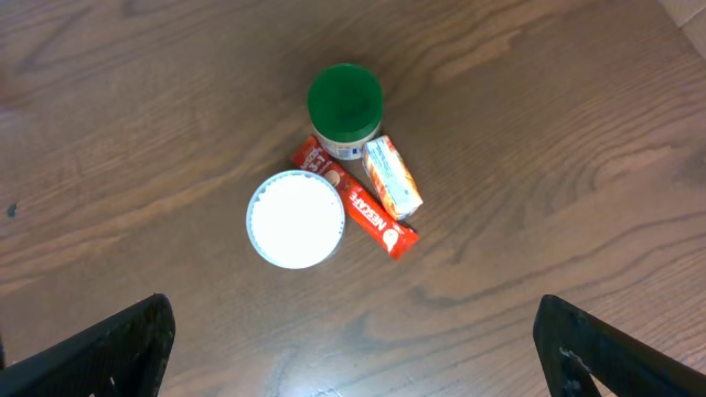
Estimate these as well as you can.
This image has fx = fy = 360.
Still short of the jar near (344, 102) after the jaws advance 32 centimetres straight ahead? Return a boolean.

False

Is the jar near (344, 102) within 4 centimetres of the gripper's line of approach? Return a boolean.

True

